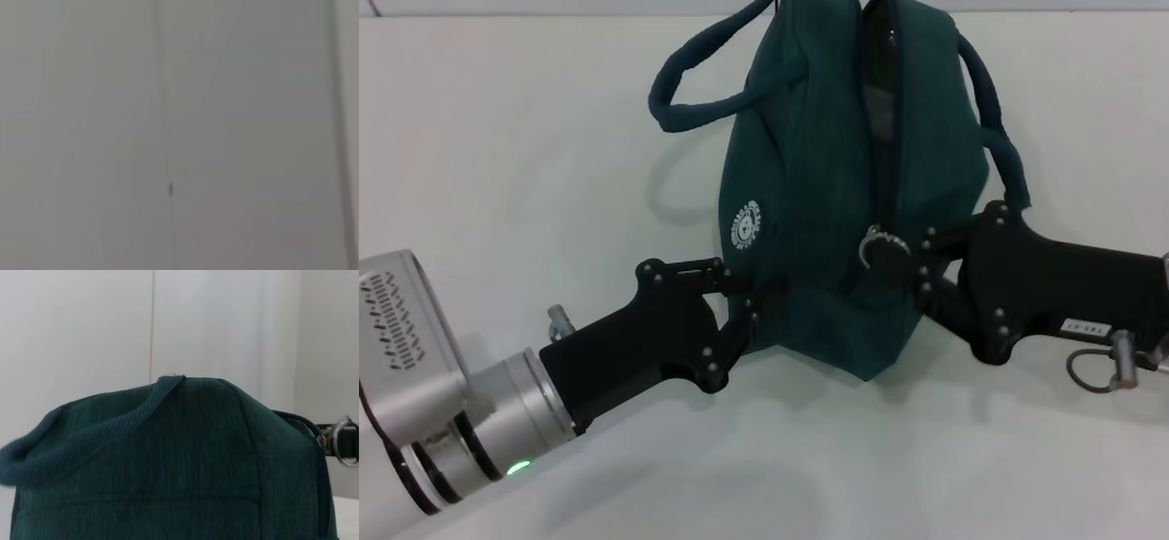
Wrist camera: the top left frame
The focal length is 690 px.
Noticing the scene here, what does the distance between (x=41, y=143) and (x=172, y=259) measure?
360 mm

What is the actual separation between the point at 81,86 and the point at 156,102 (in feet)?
0.52

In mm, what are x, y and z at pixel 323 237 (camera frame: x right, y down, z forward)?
(296, 210, 1399)

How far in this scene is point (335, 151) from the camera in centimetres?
143.2

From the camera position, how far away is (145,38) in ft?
4.96

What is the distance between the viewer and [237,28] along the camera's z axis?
59.11 inches

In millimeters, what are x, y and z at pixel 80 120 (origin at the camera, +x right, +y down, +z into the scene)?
(-202, -30, 1482)

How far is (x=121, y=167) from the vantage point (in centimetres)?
145.6

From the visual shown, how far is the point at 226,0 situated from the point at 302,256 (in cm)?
57.0

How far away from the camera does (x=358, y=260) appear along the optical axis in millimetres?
1373

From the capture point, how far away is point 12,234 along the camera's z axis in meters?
1.44

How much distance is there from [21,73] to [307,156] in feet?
2.04

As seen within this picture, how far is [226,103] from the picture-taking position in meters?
1.47

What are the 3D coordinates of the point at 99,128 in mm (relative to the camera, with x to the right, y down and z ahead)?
(-165, -13, 1476)

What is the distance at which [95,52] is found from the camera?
1.51 m

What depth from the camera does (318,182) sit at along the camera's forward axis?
4.668 ft

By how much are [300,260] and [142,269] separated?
320 millimetres

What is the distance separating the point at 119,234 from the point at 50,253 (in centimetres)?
14.2
